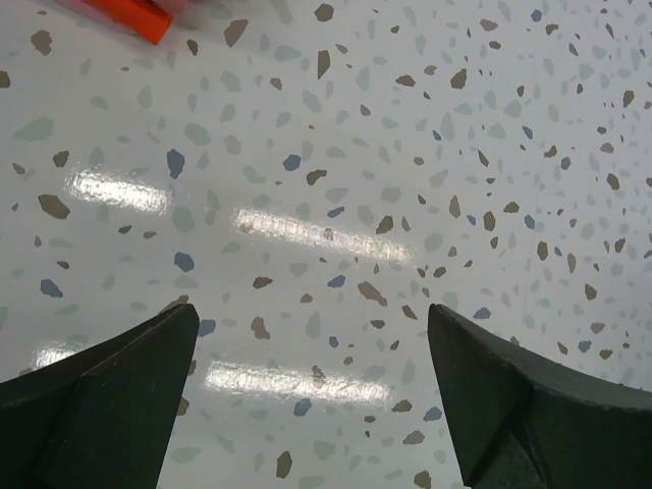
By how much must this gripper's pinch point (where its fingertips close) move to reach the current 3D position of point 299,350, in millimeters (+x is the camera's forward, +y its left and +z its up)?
(168, 19, -58)

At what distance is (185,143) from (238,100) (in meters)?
0.054

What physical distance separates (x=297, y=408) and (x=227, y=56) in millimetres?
282

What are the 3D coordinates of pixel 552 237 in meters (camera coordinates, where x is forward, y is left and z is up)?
(0.404, -0.226, 0.010)

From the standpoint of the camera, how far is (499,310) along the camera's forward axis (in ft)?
1.244

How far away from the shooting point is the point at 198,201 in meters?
0.297

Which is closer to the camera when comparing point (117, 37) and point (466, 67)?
point (117, 37)

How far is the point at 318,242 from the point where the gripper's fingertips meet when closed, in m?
0.180

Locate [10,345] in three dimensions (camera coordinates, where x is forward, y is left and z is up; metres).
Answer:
(0.256, 0.210, -0.064)

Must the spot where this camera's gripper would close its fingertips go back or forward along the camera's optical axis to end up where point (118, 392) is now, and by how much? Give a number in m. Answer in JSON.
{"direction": "back", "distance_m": 0.056}

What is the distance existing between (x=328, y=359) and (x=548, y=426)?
26.5cm

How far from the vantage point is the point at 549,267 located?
40.1 cm

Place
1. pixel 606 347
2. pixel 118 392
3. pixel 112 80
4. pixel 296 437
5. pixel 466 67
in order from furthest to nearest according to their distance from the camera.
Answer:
pixel 606 347 → pixel 466 67 → pixel 296 437 → pixel 112 80 → pixel 118 392

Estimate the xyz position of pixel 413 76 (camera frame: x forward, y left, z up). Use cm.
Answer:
(36.1, -7.3, 15.6)

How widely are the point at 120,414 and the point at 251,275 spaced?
0.705ft

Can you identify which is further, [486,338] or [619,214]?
[619,214]

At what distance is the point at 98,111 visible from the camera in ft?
0.914

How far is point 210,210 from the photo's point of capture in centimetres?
30.0

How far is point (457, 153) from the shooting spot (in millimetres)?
372

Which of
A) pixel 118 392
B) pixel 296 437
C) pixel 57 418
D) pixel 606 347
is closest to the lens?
pixel 57 418

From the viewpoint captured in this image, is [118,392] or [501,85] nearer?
[118,392]

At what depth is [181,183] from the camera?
11.58 inches

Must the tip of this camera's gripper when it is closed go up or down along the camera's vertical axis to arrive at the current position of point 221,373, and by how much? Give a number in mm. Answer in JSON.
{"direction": "down", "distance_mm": 70}

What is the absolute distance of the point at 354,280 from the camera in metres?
0.334

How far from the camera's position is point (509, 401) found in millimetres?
83

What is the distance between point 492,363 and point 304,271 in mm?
237

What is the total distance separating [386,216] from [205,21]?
0.694ft
